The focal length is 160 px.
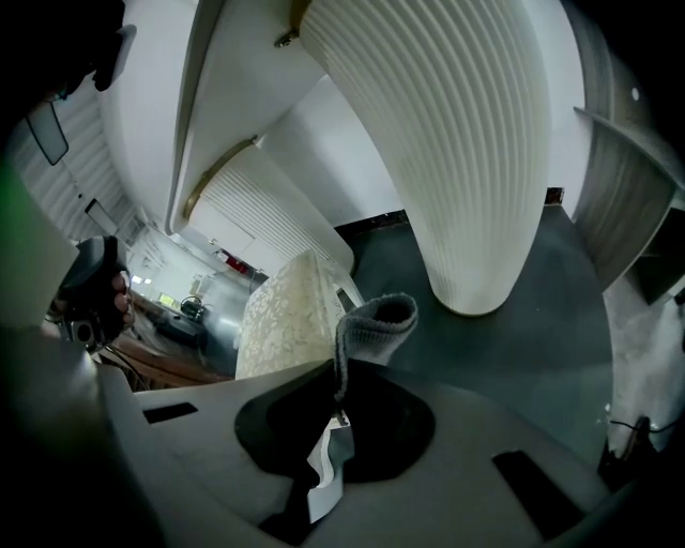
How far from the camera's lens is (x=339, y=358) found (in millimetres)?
98

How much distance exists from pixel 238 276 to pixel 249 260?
1.861 metres

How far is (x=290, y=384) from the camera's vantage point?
0.223 ft

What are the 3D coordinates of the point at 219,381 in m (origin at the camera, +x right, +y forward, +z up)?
(-0.865, 0.839, -0.742)

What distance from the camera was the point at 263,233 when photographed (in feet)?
1.670

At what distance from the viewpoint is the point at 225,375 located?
3.019 feet

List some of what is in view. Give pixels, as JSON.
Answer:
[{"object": "dark floor", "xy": [535, 311]}]

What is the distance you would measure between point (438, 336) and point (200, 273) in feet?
15.069

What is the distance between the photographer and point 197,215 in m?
0.396

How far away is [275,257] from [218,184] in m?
0.313

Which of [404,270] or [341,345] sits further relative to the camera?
[404,270]

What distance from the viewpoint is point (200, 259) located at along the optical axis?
8.891 feet

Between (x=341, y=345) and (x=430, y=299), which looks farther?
(x=430, y=299)

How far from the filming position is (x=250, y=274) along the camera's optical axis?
5.828ft

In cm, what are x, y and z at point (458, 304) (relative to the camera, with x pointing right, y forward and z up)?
(33.7, 40.9, -8.4)

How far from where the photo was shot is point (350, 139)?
0.525m

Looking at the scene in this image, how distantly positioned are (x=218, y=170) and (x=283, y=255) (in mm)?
354

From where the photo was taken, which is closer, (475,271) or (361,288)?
(475,271)
